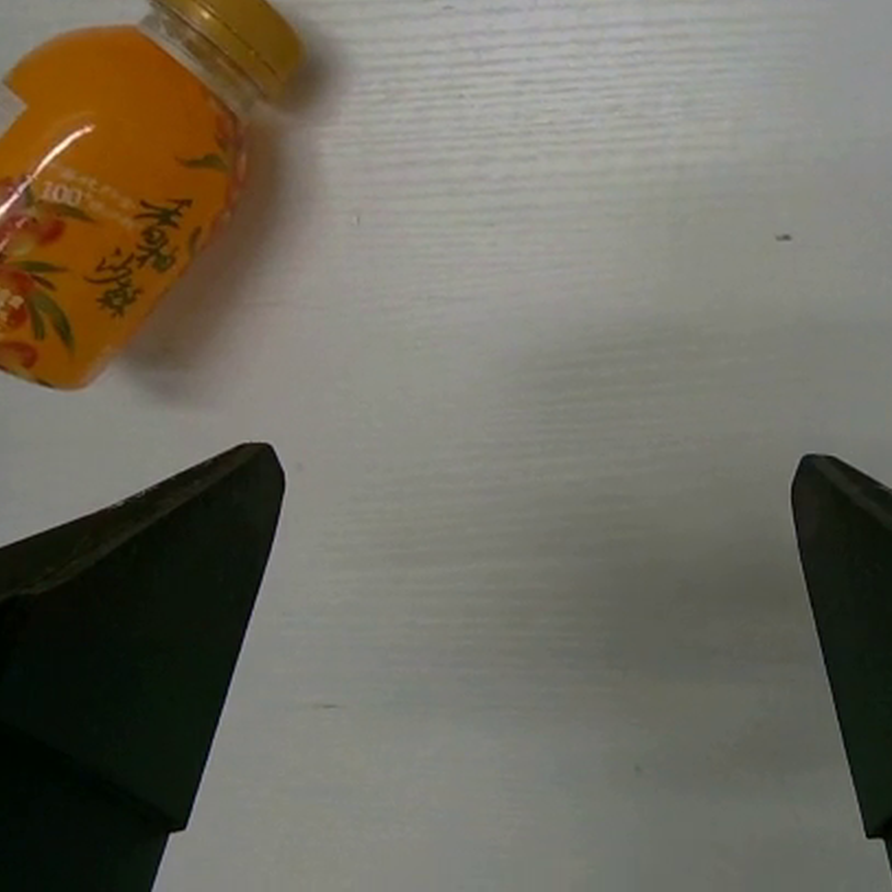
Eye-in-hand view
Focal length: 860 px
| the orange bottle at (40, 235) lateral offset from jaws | left by 124 mm |
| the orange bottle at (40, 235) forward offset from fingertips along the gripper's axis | 77 mm |
